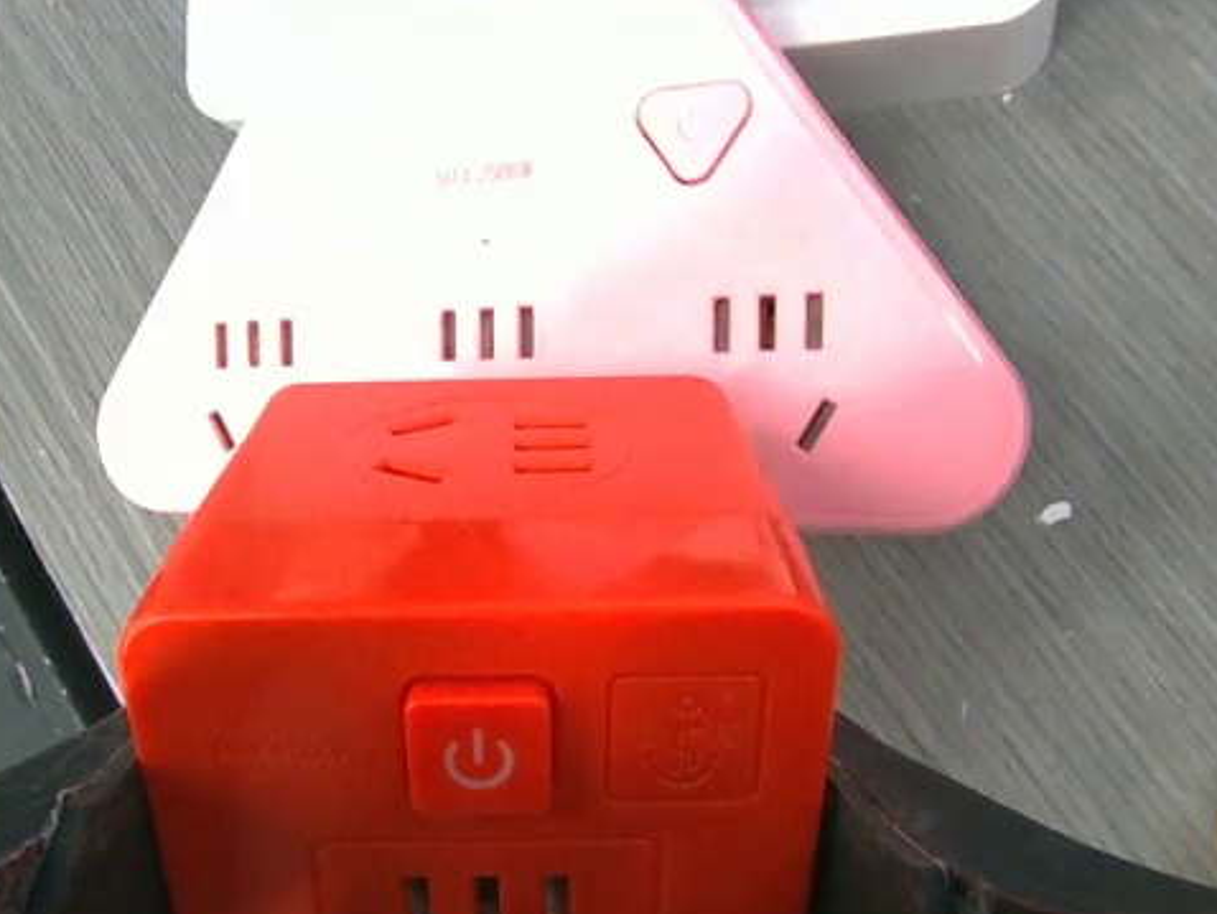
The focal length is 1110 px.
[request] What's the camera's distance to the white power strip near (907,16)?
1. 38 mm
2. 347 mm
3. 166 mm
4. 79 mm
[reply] 3. 166 mm
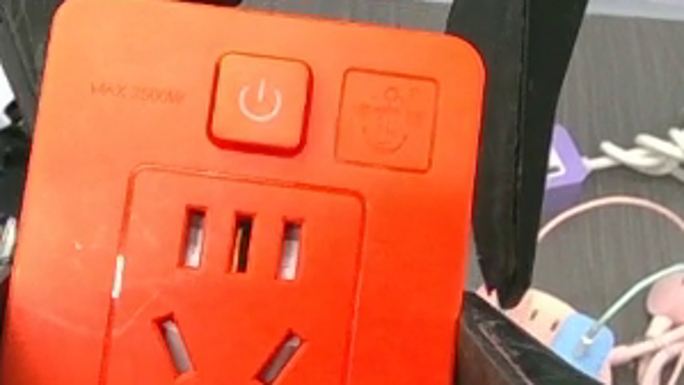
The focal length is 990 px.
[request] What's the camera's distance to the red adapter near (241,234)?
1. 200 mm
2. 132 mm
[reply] 2. 132 mm
